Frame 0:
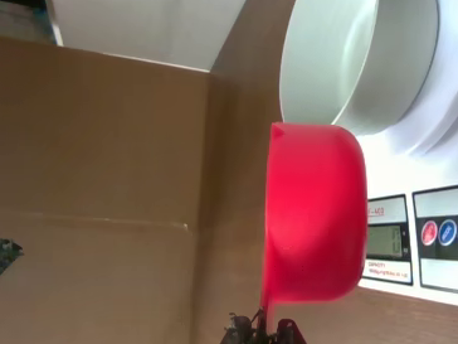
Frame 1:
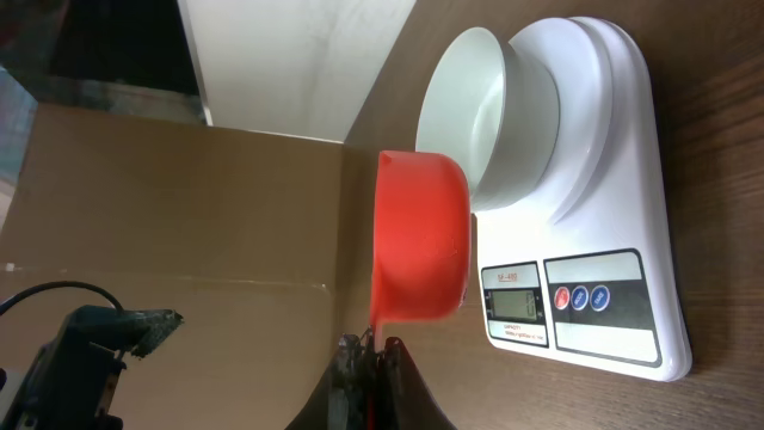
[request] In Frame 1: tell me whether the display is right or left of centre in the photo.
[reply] Right
